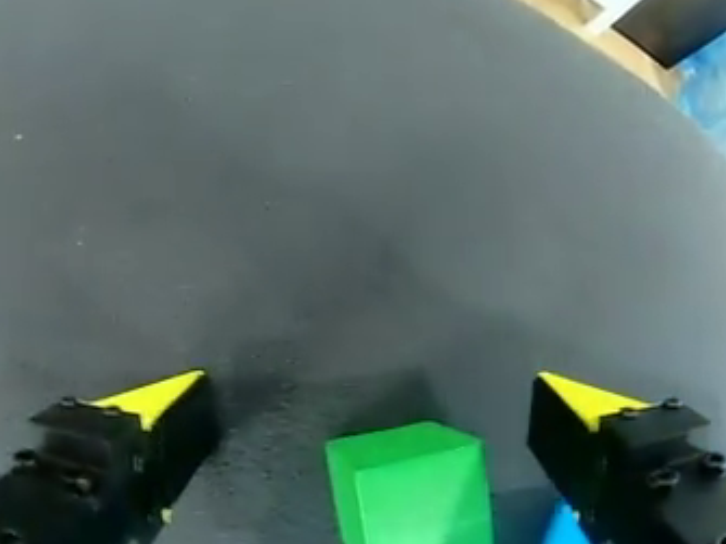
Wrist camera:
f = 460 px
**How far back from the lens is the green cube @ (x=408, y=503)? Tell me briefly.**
That's 8.6 centimetres.

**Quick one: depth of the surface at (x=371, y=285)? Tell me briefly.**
I'd estimate 12.1 centimetres.

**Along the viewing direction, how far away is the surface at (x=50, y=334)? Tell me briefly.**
It's roughly 9.8 centimetres from the lens.

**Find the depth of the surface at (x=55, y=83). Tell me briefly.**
Approximately 10.4 centimetres.

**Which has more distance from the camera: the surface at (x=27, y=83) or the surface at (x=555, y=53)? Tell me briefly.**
The surface at (x=555, y=53) is the farther one.

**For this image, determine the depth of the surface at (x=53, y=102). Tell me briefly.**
About 10.3 centimetres from the camera.

